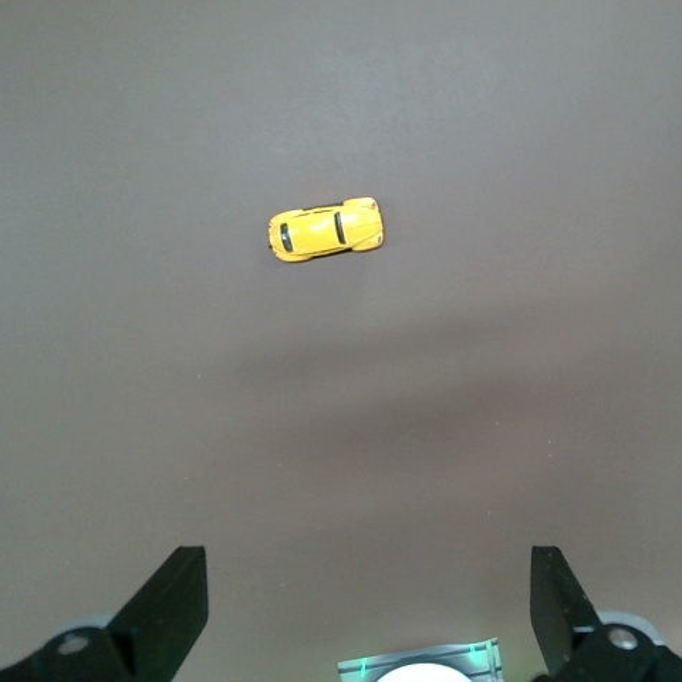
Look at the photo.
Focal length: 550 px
> What would it take, sideways and vertically, for the arm to point at the beetle car (cm)?
4.1 centimeters left, then 14.1 centimeters up
> Approach-axis distance from fingertips to the beetle car, please. Measure in cm.
approx. 34.7 centimeters
